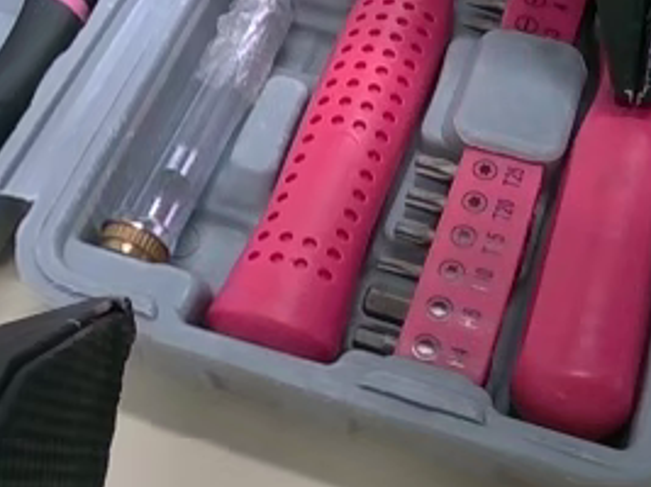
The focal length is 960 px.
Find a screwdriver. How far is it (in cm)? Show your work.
Pixel: (159, 200)
Opposite edges: (214, 37), (270, 68)
Size in pixels = √((270 - 214)² + (68 - 37)²) = 64 px
True size ≈ 1.3 cm
Depth = focal length · true size / size in pixels = 960 · 1.3 / 64 = 19.5 cm
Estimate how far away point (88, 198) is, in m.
0.178
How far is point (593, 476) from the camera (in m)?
0.150
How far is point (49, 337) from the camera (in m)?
0.080
